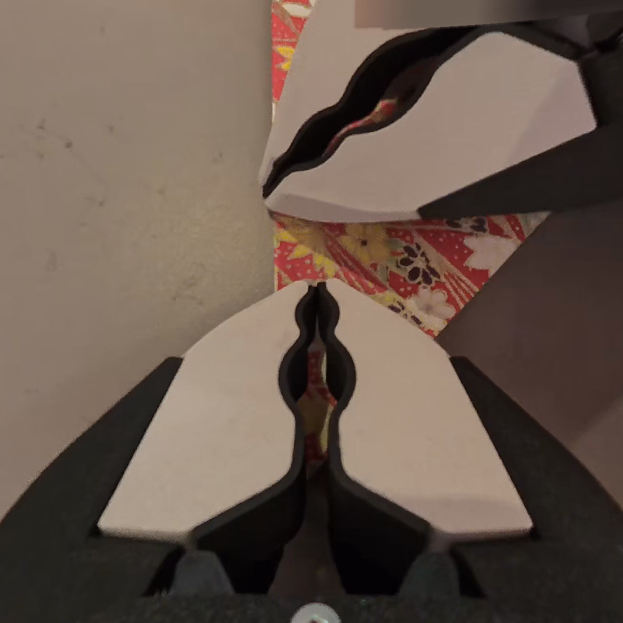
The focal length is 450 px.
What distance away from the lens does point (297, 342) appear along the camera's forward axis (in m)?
0.099

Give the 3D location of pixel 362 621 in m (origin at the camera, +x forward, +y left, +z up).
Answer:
(0.049, -0.006, -0.034)

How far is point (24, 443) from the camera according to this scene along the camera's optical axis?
13.5 centimetres

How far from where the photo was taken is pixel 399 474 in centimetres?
7.0

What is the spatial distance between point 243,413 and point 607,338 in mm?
130

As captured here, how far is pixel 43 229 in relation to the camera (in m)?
0.147

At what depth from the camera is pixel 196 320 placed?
0.471 ft

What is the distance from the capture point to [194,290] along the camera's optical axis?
14.6 cm

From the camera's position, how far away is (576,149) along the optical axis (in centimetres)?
8.6

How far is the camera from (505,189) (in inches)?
3.78

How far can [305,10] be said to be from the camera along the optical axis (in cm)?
16.5

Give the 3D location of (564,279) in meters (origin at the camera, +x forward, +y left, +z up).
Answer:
(0.151, -0.086, 0.011)

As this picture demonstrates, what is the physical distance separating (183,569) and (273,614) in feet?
0.047

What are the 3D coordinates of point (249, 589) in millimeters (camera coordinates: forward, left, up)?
(129, 18, -81)
